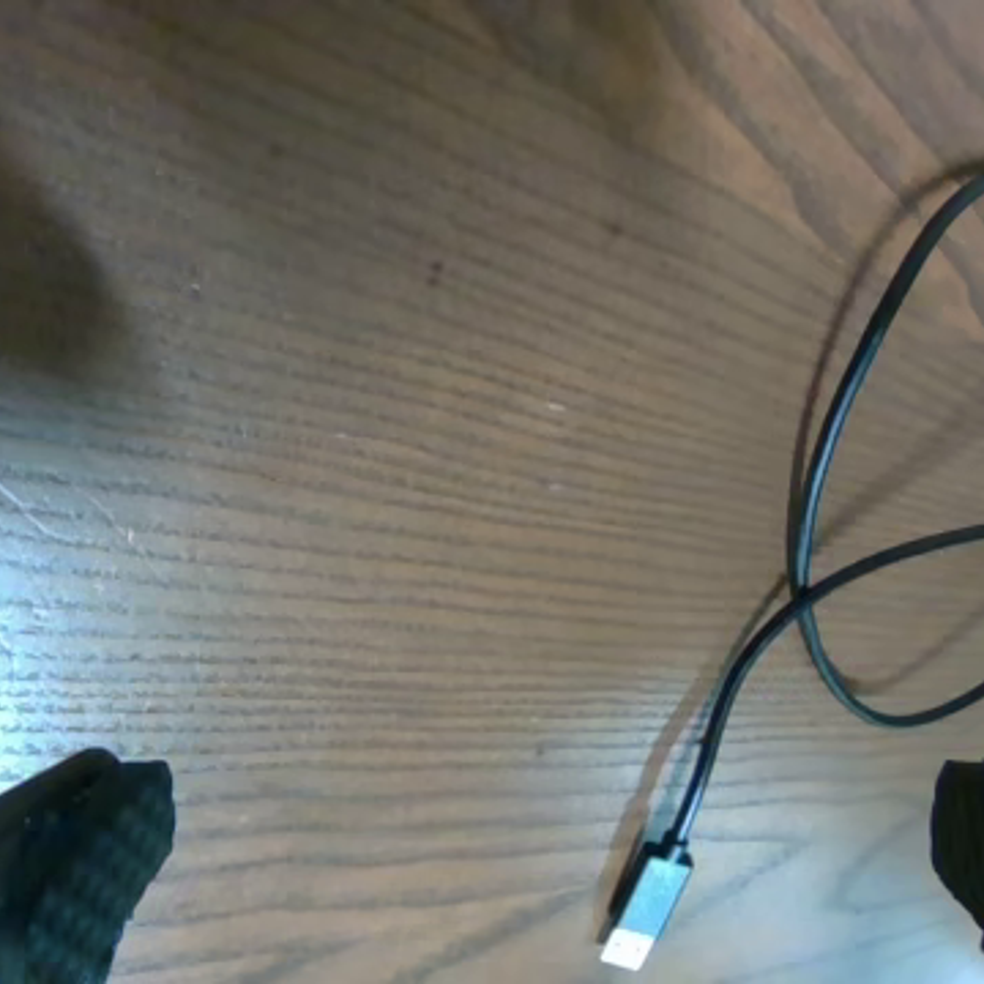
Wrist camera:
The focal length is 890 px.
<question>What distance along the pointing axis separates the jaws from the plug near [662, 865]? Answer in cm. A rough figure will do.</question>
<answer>11 cm</answer>
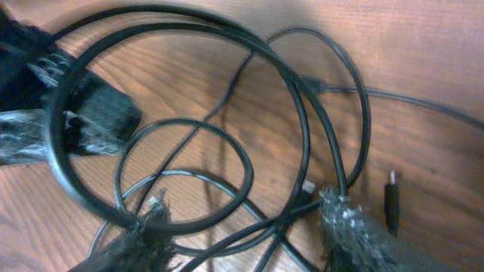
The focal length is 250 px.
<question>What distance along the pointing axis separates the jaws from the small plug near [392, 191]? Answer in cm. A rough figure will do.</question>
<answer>5 cm</answer>
